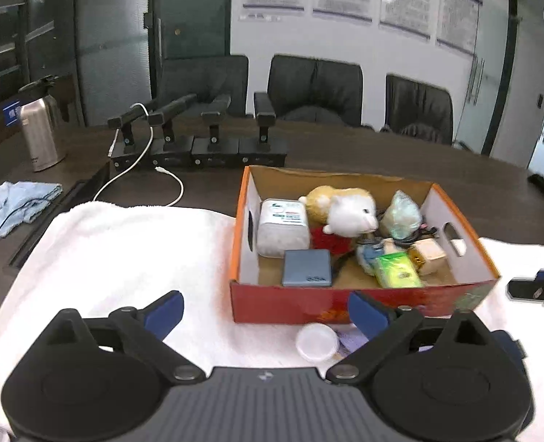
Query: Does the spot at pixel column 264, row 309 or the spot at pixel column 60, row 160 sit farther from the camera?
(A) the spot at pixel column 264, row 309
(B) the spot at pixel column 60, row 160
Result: (B)
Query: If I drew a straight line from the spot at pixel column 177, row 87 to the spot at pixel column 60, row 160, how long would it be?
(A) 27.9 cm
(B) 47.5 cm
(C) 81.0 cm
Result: (C)
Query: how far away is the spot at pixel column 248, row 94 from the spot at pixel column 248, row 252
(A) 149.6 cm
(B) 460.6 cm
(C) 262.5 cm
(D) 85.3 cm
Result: (C)
